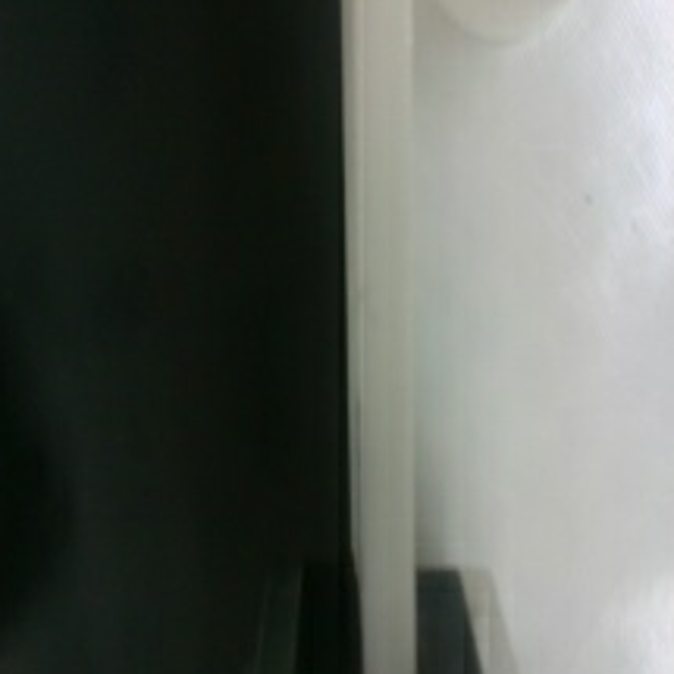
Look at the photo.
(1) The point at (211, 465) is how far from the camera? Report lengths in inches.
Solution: 4.3 inches
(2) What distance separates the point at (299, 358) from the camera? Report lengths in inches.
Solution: 4.1 inches
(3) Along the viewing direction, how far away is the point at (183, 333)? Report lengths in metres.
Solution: 0.105 metres
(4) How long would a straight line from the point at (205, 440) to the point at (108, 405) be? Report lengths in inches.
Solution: 0.8 inches
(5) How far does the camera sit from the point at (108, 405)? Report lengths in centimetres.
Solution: 10.7 centimetres
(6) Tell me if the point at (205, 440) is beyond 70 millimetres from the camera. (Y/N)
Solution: Y
